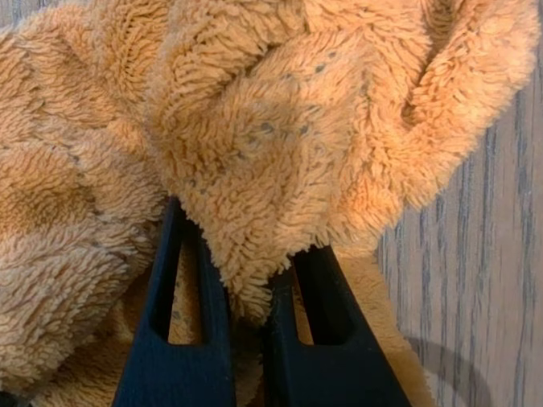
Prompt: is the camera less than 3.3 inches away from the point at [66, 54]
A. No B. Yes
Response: A

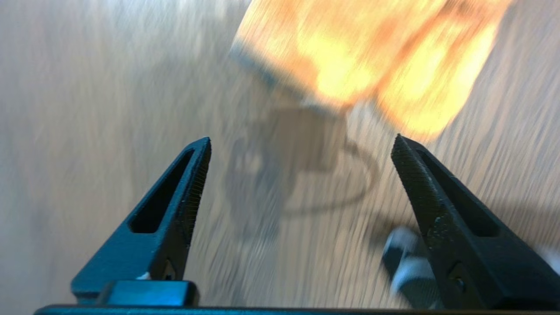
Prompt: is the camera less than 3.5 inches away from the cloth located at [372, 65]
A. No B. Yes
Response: A

